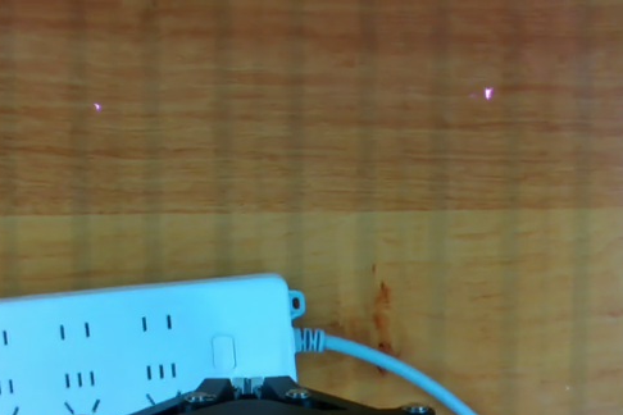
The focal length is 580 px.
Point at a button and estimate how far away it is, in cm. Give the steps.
Position in the image: (223, 341)
Endpoints: (224, 336), (224, 369)
Apparent span = 369 − 336 = 33 px
Physical span ≈ 1.7 cm
Depth = focal length × physical span ÷ apparent span = 580 × 1.7 ÷ 33 = 29.9 cm
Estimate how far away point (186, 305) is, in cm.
30.0
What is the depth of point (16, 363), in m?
0.299
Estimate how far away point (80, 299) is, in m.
0.299
